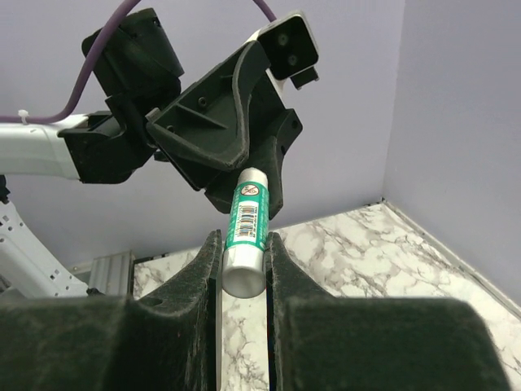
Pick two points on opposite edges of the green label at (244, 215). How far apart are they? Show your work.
True size ≈ 1.8 cm
Endpoints: (230, 213), (268, 219)
Size in pixels = √((268 − 230)² + (219 − 213)²) = 38 px
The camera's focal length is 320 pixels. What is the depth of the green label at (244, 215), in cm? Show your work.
Depth = focal length × true size / size in pixels = 320 × 1.8 / 38 = 15.2 cm
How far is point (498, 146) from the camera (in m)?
0.589
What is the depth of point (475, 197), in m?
0.662
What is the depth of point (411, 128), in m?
0.799
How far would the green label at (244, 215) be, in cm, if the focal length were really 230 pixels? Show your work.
Depth = focal length × true size / size in pixels = 230 × 1.8 / 38 = 10.9 cm
